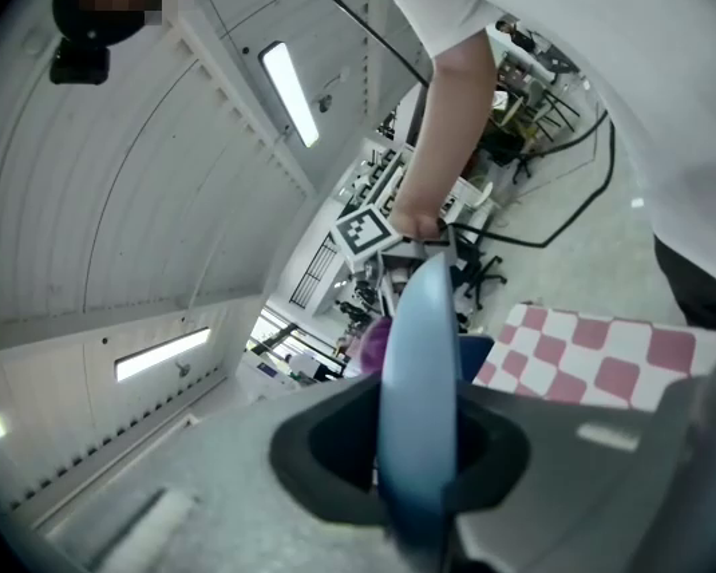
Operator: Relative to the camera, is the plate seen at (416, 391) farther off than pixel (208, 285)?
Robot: No.
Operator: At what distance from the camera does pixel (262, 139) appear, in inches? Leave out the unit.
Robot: 67.1
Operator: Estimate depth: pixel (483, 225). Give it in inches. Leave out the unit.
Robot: 110.6
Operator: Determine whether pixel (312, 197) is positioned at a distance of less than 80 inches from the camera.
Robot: No.
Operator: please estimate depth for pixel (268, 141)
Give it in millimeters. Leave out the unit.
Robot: 1690
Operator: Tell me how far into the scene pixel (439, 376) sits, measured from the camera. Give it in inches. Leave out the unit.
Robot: 2.8
